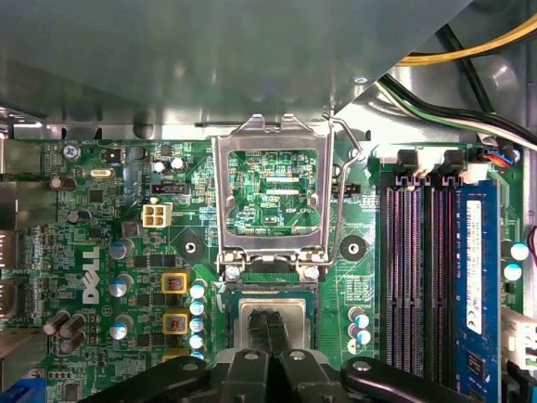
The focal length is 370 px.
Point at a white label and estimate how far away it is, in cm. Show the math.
Position in the image: (474, 205)
Edge pixels: (474, 201), (474, 331)
Apparent span = 331 − 201 = 130 px
True span ≈ 5.4 cm
Depth = focal length × true span / apparent span = 370 × 5.4 / 130 = 15.4 cm
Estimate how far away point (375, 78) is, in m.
0.103
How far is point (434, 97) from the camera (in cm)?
18.2
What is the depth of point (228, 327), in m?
0.168
